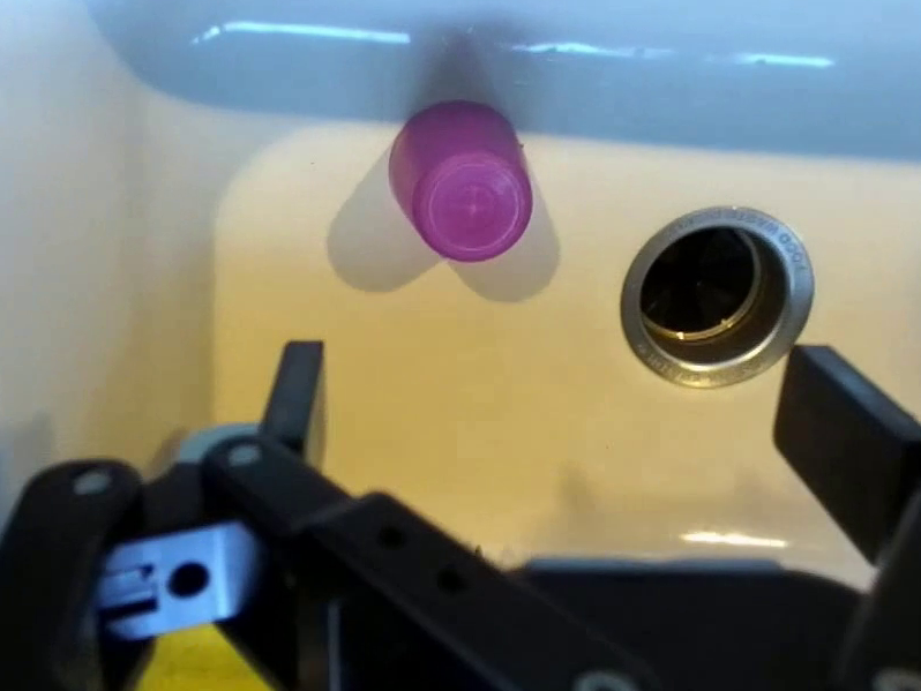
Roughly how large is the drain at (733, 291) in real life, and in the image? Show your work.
Actual size: about 11.3 cm
Endpoints: (623, 328), (809, 266)
Size in the image = sqrt((809 - 623)^2 + (328 - 266)^2) = 196 px
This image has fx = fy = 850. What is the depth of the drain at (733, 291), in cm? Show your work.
Distance from the camera = focal length * actual size / size in the image = 850 * 11.3 / 196 = 49.0 cm
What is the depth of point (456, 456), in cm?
54.1
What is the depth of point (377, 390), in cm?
52.3
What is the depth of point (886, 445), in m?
0.12
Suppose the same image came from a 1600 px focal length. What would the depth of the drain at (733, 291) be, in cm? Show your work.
Distance from the camera = focal length * actual size / size in the image = 1600 * 11.3 / 196 = 92.2 cm
